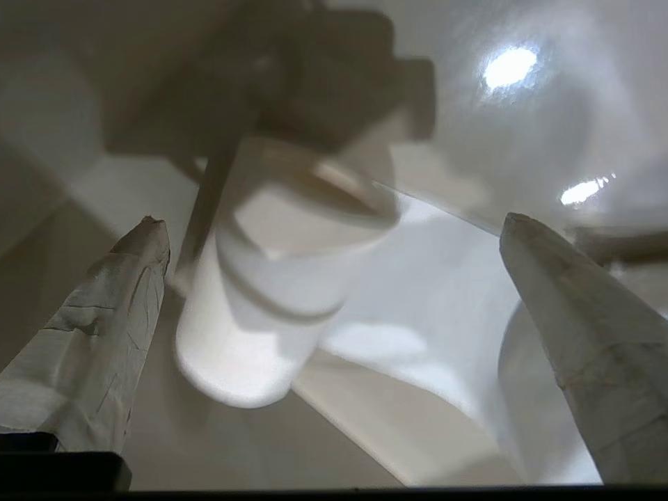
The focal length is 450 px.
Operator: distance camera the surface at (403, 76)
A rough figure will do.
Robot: 165 millimetres or so.
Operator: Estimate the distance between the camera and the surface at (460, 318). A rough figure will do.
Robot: Around 226 millimetres.
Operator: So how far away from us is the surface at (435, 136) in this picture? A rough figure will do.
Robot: The depth is 176 millimetres.
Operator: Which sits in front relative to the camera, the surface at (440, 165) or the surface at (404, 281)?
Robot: That would be the surface at (440, 165).
